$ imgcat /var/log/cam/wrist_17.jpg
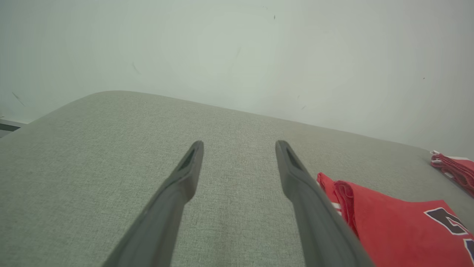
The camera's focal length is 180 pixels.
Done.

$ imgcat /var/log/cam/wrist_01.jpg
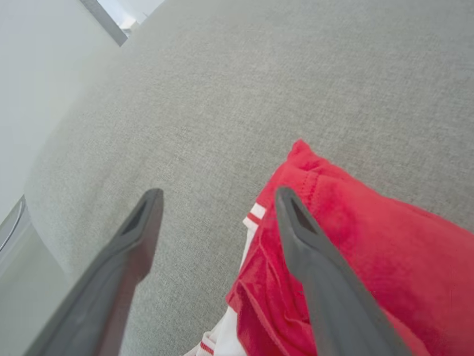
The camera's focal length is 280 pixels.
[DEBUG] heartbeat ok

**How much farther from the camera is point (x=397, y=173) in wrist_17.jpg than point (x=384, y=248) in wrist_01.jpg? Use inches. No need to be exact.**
8 inches

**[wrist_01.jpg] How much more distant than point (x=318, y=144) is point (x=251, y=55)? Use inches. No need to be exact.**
About 3 inches

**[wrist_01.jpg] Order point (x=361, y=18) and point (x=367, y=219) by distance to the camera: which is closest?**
Point (x=367, y=219)

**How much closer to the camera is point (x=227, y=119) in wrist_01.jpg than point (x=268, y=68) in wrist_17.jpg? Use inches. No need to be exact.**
12 inches

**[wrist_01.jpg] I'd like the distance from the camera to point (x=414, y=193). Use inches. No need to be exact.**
About 6 inches

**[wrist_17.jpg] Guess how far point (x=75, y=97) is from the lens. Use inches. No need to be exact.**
About 23 inches

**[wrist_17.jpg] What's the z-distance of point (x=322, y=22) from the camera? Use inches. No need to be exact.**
About 20 inches

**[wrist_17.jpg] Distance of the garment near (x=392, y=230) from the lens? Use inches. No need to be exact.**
About 8 inches

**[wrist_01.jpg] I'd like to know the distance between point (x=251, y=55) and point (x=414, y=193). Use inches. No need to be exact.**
About 8 inches

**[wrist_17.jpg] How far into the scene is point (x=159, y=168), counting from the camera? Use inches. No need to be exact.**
About 9 inches

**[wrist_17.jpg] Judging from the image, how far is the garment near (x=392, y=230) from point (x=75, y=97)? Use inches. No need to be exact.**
About 34 inches

